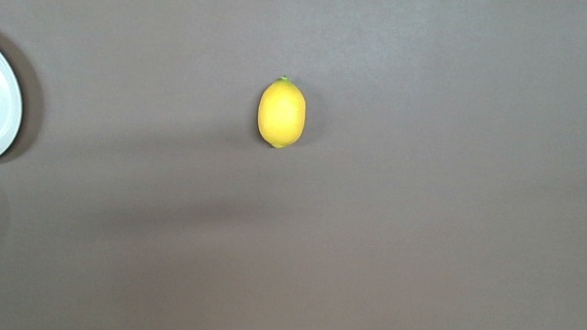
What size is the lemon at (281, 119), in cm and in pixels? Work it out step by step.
Actual size ≈ 8.9 cm
Opposite edges: (281, 78), (281, 147)
Apparent size = 147 - 78 = 69 px
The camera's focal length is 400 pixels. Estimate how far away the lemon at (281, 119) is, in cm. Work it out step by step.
Distance from the camera = focal length * actual size / apparent size = 400 * 8.9 / 69 = 51.6 cm
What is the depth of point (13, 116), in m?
0.558
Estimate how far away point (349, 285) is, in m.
0.631
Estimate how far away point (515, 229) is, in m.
0.600
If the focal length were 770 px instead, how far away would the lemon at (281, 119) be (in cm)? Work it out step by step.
Distance from the camera = focal length * actual size / apparent size = 770 * 8.9 / 69 = 99.3 cm
